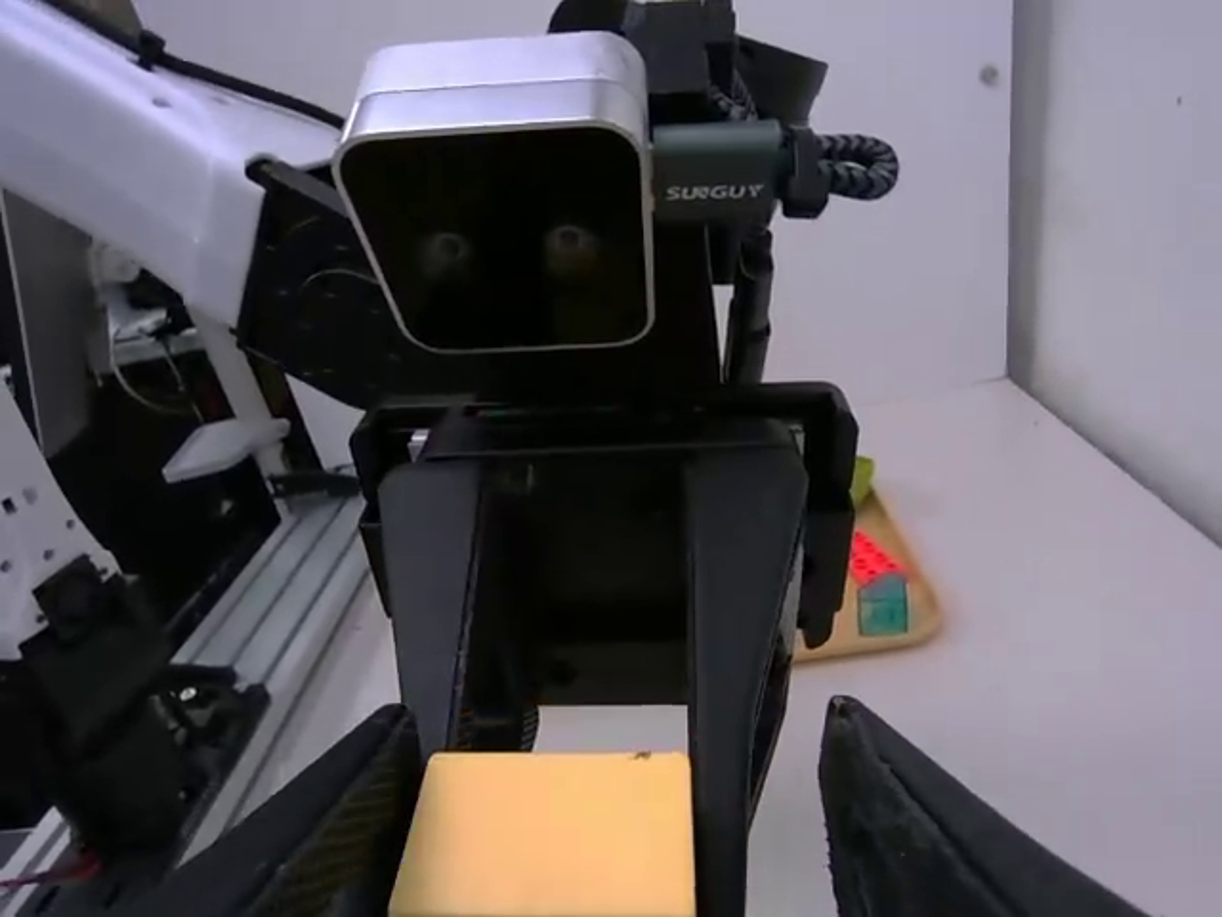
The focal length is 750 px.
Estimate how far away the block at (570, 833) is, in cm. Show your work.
Real span ~ 3.1 cm
Edges: (409, 833), (692, 833)
Span in pixels = 692 - 409 = 283 px
Distance = focal length * real span / span in pixels = 750 * 3.1 / 283 = 8.2 cm
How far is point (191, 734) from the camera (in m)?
0.495
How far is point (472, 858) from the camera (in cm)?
8.0
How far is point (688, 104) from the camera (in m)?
0.103
